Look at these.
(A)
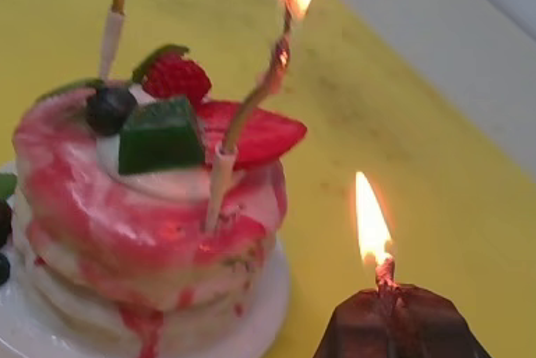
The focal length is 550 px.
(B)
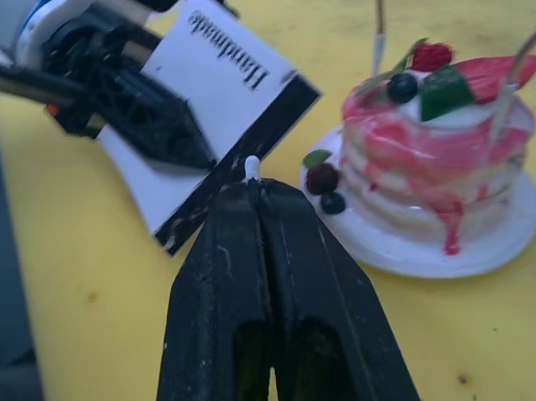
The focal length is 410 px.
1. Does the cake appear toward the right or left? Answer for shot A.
Left.
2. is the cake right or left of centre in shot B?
Right.
